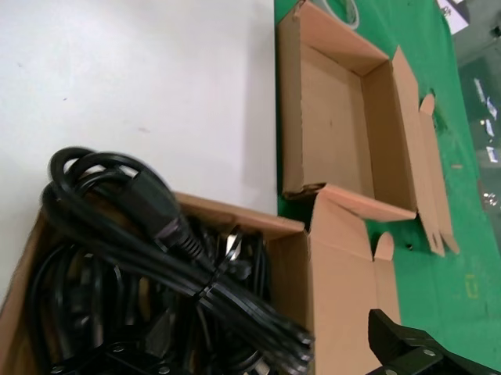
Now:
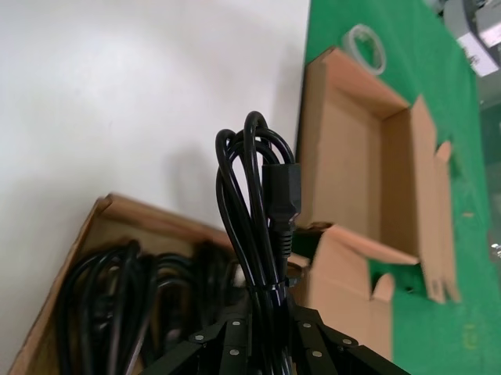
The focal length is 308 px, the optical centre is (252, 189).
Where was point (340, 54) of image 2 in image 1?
[313, 5]
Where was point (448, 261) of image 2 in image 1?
[444, 214]
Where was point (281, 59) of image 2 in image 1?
[249, 18]
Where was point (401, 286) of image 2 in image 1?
[401, 244]
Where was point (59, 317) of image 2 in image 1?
[31, 319]
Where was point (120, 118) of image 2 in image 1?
[75, 92]
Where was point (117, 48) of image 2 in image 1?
[61, 12]
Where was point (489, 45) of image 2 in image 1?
[457, 1]
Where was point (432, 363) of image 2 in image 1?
[439, 316]
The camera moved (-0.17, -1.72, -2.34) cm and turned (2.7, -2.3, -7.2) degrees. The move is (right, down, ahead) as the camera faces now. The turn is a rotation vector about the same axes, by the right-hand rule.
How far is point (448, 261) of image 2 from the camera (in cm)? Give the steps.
In image 1: (444, 214)
Lens distortion: small
Corrected for the turn = (444, 214) rotated by (-2.7, 2.3, 7.2) degrees = (457, 255)
Disparity in x = 457 − 448 = 9 px, too small to triangulate
Estimated depth ≈ 54.2 cm
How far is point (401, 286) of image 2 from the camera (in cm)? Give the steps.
In image 1: (401, 244)
Lens distortion: small
Corrected for the turn = (401, 244) rotated by (-2.7, 2.3, 7.2) degrees = (409, 280)
Disparity in x = 409 − 401 = 8 px, too small to triangulate
Estimated depth ≈ 44.6 cm
